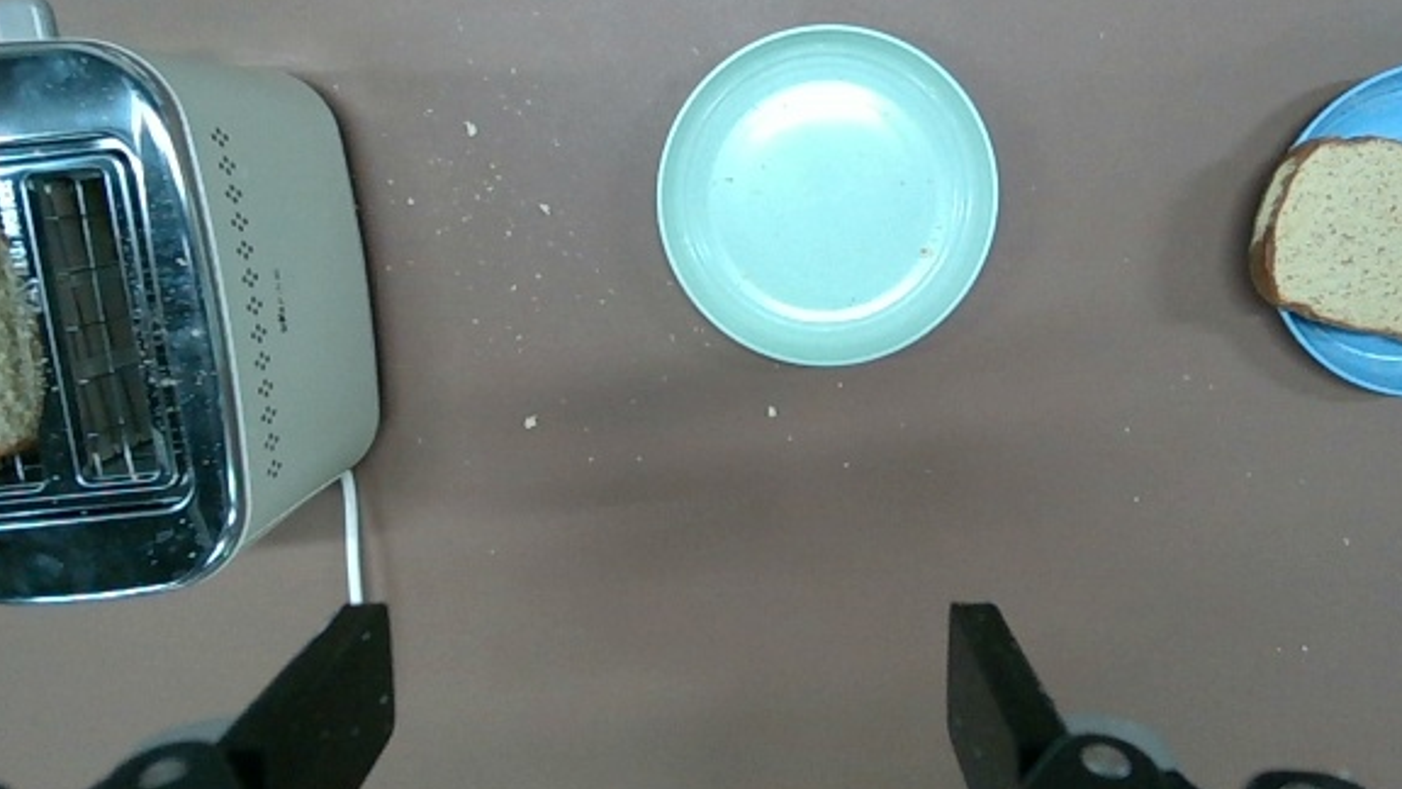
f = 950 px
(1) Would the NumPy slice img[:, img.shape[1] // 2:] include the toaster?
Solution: No.
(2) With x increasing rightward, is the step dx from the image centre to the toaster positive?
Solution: No.
